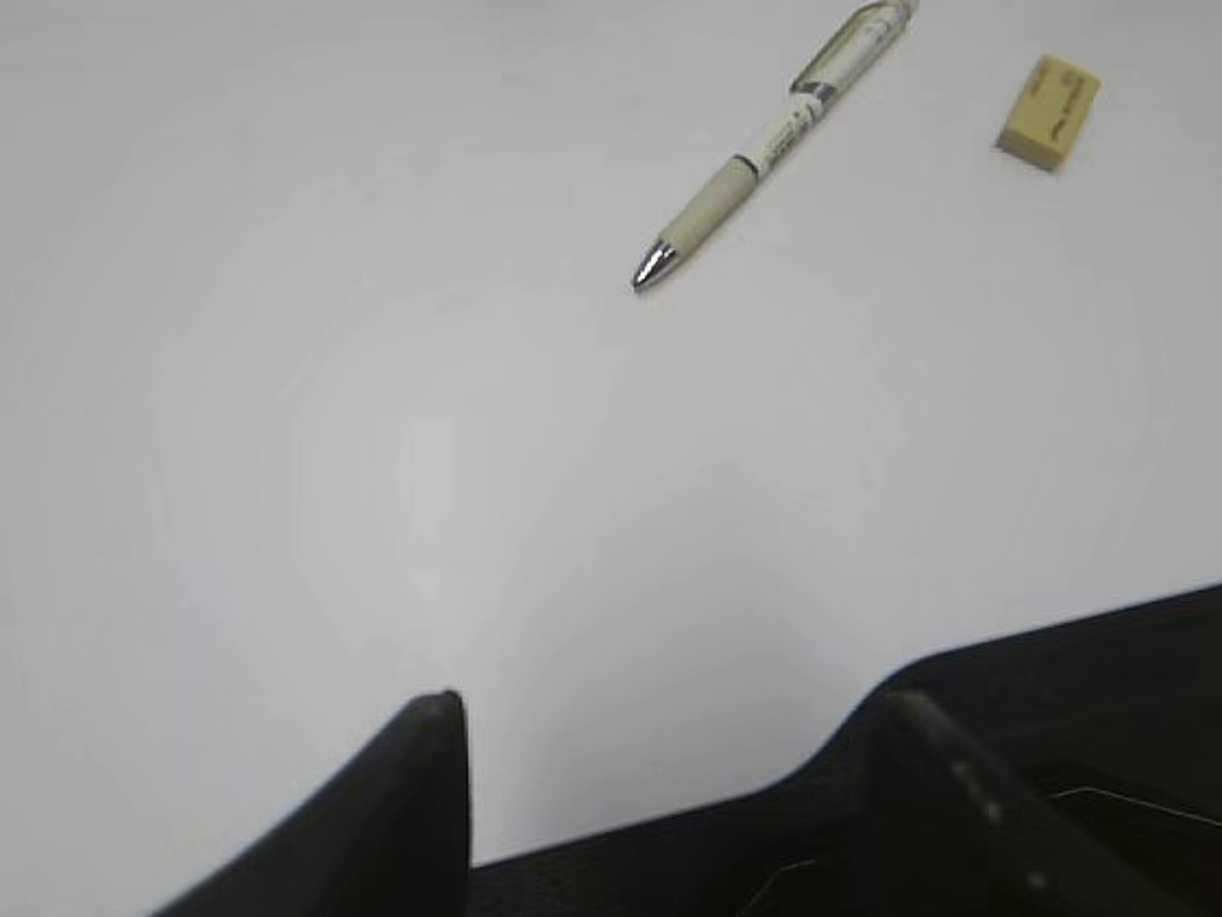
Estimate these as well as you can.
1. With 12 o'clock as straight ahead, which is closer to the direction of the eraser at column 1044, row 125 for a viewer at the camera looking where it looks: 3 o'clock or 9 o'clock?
3 o'clock
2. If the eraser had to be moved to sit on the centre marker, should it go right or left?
left
